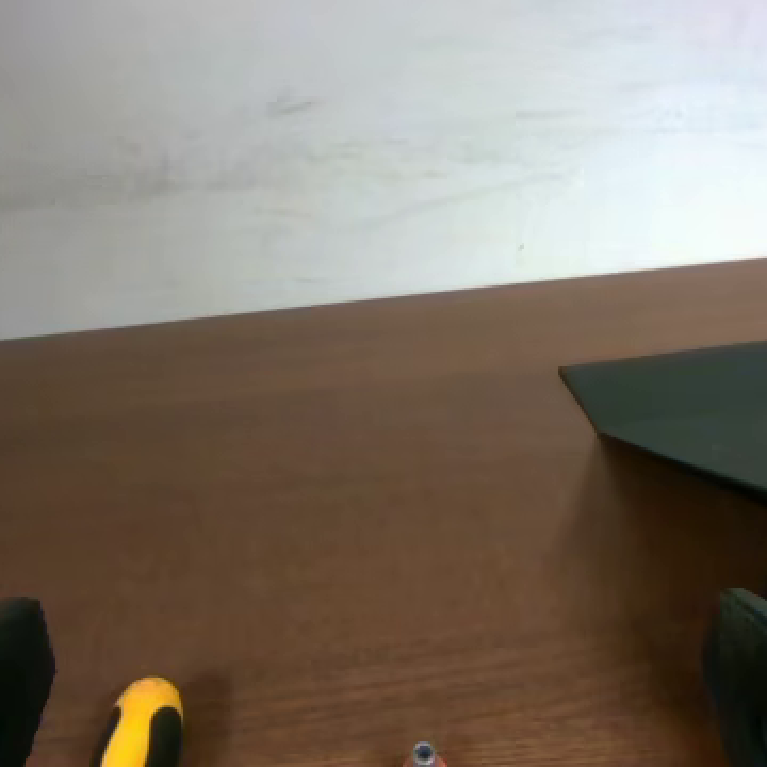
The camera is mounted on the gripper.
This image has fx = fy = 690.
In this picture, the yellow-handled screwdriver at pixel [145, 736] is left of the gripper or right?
left
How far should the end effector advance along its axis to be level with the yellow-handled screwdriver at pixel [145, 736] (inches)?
about 3.5 inches
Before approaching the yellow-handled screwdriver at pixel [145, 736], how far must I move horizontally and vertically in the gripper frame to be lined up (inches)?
left 3.2 inches; down 5.5 inches
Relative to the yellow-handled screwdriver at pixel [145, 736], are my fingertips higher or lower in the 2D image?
higher
